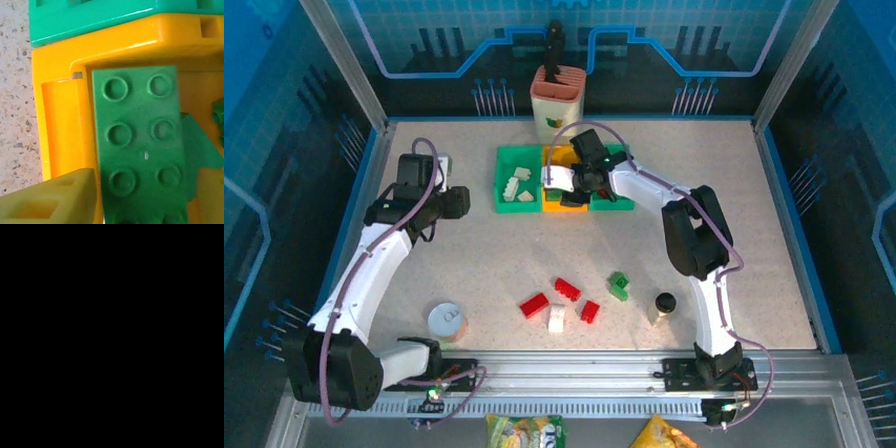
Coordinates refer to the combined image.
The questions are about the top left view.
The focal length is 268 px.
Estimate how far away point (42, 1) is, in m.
0.114
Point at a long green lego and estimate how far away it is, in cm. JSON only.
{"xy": [138, 134], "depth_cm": 9.1}
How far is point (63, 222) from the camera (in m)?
0.060
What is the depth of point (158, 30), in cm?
8.2
